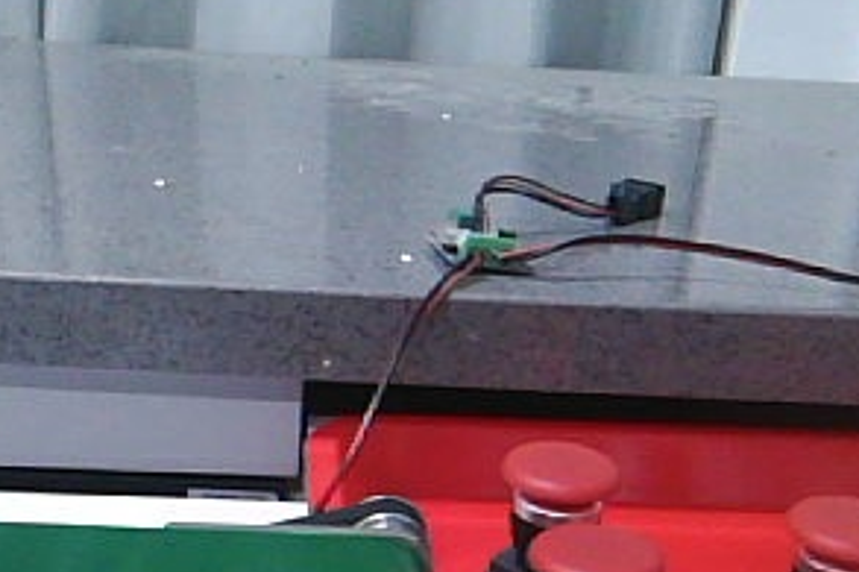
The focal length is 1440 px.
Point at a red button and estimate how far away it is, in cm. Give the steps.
Position in the image: (593, 564)
Opposite edges: (532, 564), (664, 564)
Span in pixels = 664 - 532 = 132 px
True span ≈ 3.7 cm
Depth = focal length · true span / span in pixels = 1440 · 3.7 / 132 = 40.4 cm
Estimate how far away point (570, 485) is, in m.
0.453
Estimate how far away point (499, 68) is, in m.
1.158
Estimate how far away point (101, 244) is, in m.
0.607
